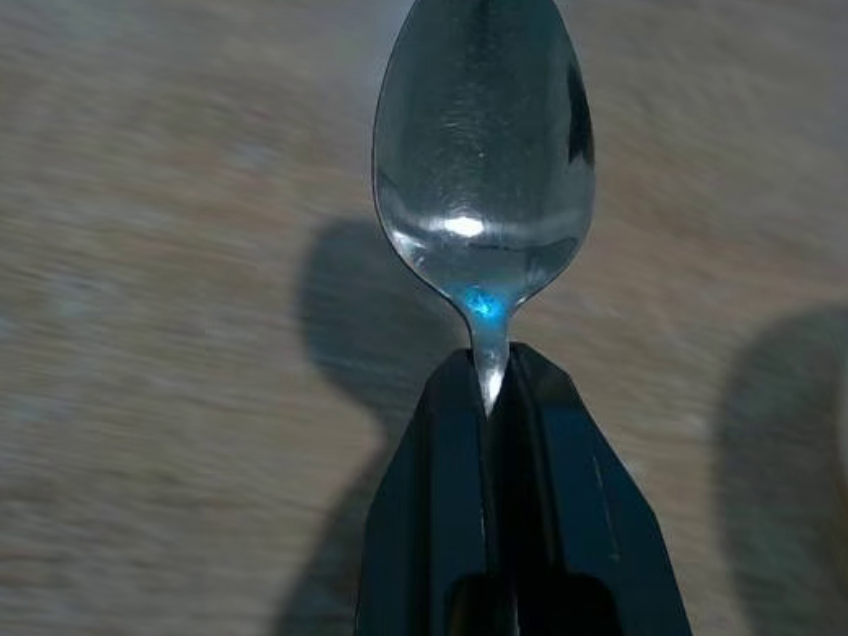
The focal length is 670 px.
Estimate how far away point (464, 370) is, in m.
0.096
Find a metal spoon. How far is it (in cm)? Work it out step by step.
Pixel: (485, 130)
Opposite edges: (373, 161), (593, 161)
Apparent size = 593 - 373 = 220 px
True size ≈ 4.0 cm
Distance = focal length · true size / apparent size = 670 · 4.0 / 220 = 12.2 cm
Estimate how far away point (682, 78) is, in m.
0.248
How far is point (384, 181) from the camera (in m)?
0.120
